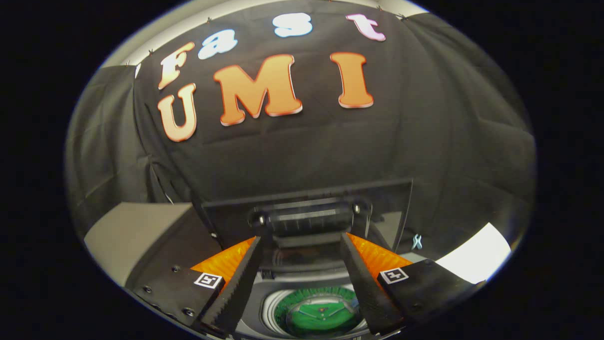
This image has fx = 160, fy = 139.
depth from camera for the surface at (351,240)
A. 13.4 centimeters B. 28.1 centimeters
A. 13.4 centimeters
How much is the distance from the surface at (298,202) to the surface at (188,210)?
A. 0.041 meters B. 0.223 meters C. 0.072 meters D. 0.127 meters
B. 0.223 meters
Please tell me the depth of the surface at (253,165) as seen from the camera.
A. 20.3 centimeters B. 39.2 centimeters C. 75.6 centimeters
C. 75.6 centimeters
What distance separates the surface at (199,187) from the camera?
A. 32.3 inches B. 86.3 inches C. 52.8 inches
A. 32.3 inches
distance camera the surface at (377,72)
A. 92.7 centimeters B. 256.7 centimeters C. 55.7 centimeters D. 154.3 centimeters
C. 55.7 centimeters
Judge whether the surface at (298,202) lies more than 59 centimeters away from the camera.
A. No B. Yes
A. No
